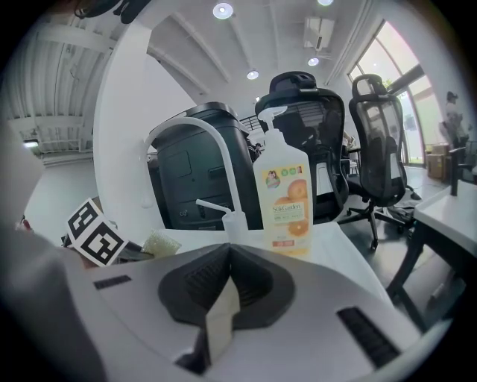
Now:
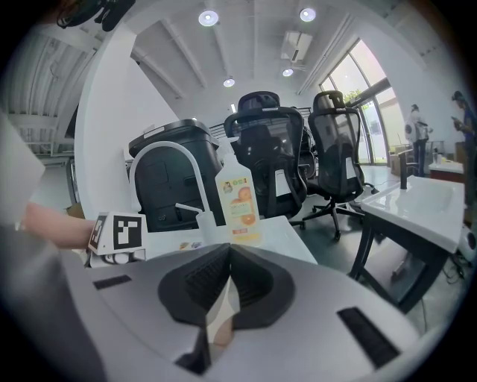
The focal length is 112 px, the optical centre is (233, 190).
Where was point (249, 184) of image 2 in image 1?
[305, 176]
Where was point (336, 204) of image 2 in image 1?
[374, 208]
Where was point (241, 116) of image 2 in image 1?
[275, 97]
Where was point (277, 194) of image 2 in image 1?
[318, 192]
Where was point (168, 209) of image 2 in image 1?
[190, 204]
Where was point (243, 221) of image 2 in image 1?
[290, 231]
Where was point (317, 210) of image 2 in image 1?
[353, 213]
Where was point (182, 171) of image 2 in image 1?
[206, 162]
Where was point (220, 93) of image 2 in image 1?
[245, 86]
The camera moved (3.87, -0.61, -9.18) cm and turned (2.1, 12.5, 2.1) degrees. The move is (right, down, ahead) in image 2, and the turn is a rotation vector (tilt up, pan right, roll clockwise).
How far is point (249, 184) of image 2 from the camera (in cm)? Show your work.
In image 1: (305, 176)
Lens distortion: too large to triangulate
Estimated depth ≈ 28.0 cm
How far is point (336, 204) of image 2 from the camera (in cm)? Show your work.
In image 1: (374, 208)
Lens distortion: too large to triangulate
Estimated depth ≈ 94.3 cm
